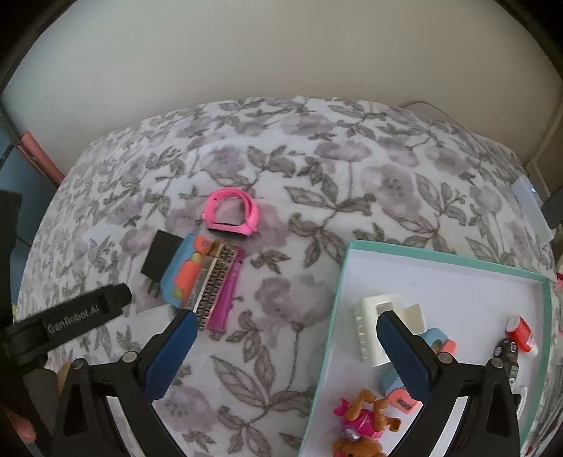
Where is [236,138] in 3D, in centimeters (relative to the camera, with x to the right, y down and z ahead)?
(-7.2, -16.2, 28.7)

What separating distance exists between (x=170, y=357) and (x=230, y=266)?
0.401 feet

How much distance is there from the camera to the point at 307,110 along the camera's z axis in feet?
0.99

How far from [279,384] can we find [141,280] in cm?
19.1

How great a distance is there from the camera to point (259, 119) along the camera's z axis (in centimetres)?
30.5

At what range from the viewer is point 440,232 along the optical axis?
190 mm

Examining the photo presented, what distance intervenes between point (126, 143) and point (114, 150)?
50 mm

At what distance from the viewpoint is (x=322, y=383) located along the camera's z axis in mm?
146

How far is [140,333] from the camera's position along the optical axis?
7.35 inches

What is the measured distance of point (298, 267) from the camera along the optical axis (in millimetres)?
197

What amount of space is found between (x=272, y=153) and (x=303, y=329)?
0.21 meters

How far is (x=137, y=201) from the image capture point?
0.26 m

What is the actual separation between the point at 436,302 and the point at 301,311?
128mm

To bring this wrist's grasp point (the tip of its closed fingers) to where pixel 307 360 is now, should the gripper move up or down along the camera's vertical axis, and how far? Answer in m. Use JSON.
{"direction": "down", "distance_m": 0.057}

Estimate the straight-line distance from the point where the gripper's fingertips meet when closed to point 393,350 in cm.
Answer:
6.8

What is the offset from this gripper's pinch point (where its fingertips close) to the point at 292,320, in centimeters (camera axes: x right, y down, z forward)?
(0.5, 2.6, 4.9)

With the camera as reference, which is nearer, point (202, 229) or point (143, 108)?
point (202, 229)

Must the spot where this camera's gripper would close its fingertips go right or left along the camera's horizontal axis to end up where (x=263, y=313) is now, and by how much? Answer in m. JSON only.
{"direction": "left", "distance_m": 0.020}

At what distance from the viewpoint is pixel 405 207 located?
207 millimetres

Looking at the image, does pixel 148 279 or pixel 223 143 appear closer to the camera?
pixel 148 279

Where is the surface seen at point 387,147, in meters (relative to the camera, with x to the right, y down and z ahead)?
(0.137, -0.135, 0.246)

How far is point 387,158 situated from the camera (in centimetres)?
23.8

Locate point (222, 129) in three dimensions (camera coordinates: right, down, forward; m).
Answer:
(-0.103, -0.196, 0.310)

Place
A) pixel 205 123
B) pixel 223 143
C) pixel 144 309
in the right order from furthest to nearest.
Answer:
1. pixel 205 123
2. pixel 223 143
3. pixel 144 309

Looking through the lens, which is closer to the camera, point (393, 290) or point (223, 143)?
point (393, 290)

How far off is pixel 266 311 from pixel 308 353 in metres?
0.05

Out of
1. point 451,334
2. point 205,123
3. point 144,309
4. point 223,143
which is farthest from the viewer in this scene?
point 205,123
